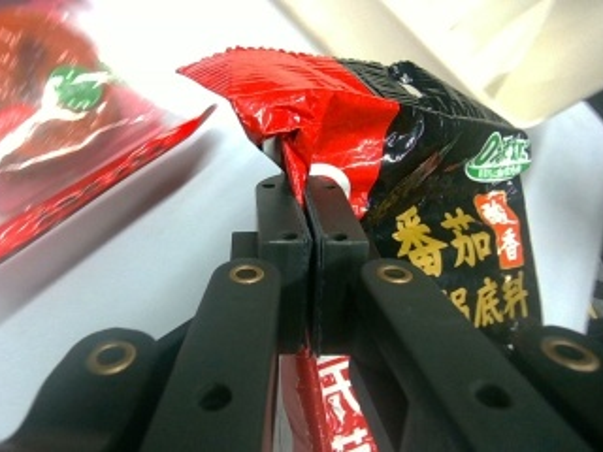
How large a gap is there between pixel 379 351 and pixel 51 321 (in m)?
0.110

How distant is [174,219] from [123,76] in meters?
0.070

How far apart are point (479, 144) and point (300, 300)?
96 millimetres

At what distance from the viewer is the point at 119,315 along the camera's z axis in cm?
13.9

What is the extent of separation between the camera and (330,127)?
0.359ft

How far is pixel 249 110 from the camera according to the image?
0.102 meters

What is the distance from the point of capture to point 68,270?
5.36 inches

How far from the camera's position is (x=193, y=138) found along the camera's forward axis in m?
0.181

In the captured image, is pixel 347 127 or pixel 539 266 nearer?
pixel 347 127

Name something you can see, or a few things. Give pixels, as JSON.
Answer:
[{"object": "clear packet", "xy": [29, 121]}]

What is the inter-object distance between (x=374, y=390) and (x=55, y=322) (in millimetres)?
107

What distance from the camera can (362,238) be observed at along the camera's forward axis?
8.6 cm

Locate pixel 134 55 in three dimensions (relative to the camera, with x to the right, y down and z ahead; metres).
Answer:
(-0.076, -0.078, 0.181)

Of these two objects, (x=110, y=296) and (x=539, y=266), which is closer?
(x=110, y=296)

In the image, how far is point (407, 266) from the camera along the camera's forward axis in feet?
0.269

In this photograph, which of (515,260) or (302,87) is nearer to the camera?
(302,87)

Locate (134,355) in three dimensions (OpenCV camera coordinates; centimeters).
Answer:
(-2.5, 1.9, 5.8)

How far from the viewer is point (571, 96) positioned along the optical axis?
21.2 centimetres
